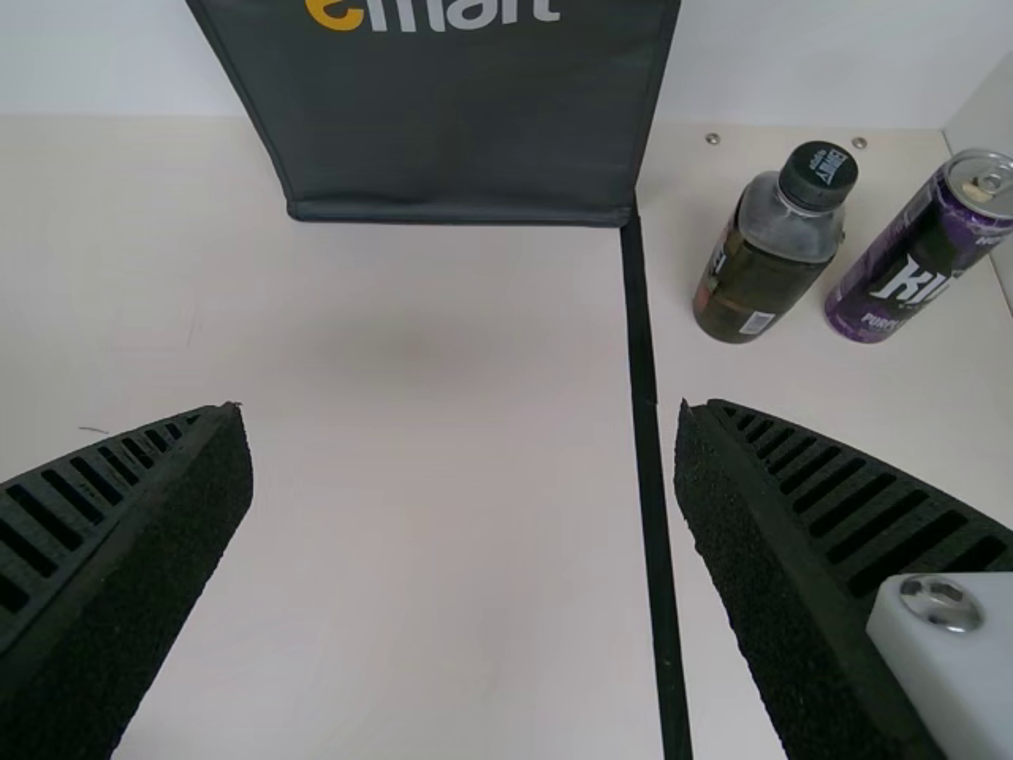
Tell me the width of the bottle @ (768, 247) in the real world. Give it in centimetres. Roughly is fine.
7 cm.
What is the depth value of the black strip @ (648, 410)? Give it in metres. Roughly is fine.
0.47 m.
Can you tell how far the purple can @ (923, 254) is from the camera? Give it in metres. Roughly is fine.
0.40 m.
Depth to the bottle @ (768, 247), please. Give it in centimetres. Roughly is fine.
39 cm.
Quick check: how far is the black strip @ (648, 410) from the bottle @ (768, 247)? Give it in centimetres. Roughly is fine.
15 cm.
